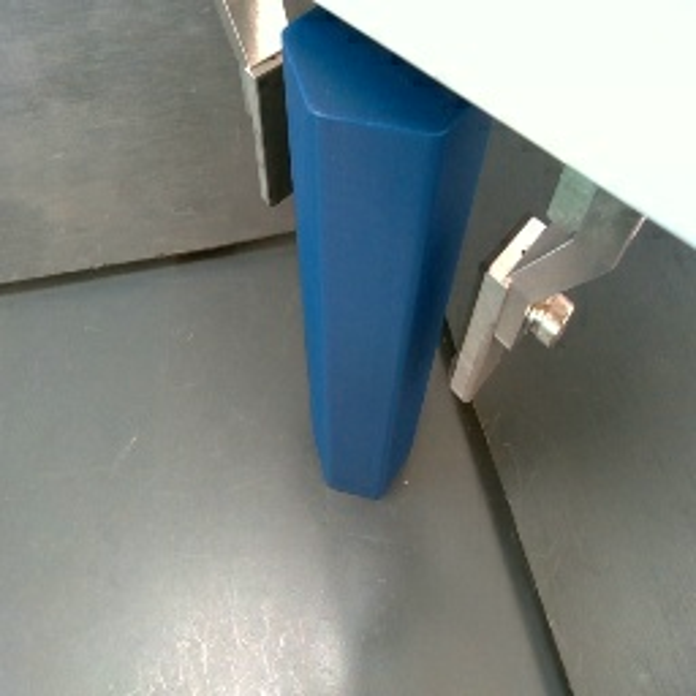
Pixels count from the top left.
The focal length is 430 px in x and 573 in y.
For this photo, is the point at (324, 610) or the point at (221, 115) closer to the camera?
the point at (324, 610)

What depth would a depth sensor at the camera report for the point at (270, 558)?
approximately 192 millimetres

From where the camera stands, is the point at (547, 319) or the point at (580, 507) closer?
the point at (547, 319)

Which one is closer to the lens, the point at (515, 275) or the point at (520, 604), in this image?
the point at (515, 275)

